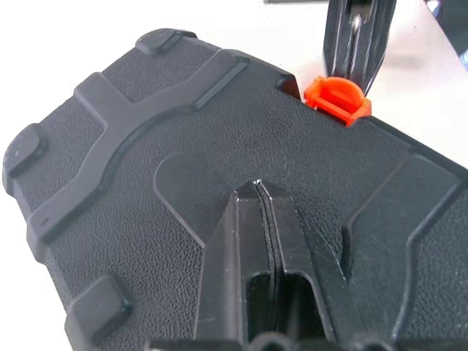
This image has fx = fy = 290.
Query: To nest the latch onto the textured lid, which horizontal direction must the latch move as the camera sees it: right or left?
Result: Left.
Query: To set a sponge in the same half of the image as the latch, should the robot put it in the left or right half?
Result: Right.
